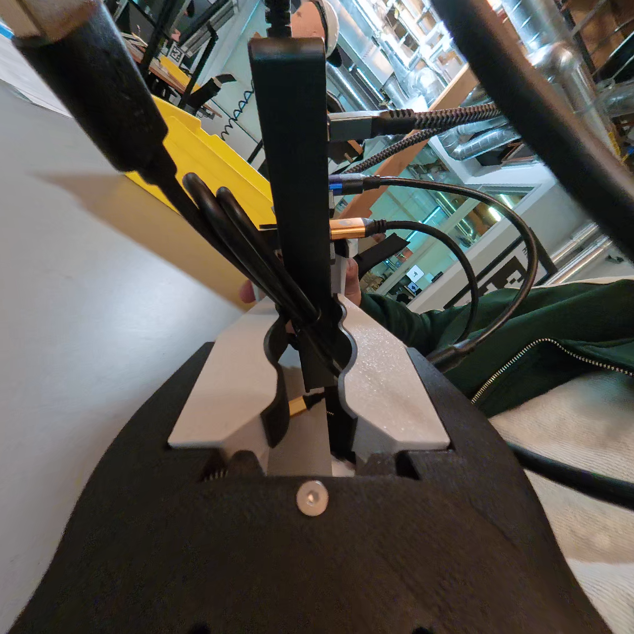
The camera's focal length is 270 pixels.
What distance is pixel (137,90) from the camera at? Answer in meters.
The depth is 0.060 m.
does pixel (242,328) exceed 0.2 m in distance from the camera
no
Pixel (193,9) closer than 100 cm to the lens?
no
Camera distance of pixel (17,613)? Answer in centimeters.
That's 8.3 cm.
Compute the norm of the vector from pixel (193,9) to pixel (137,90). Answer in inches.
Somewhere around 168.0 in.
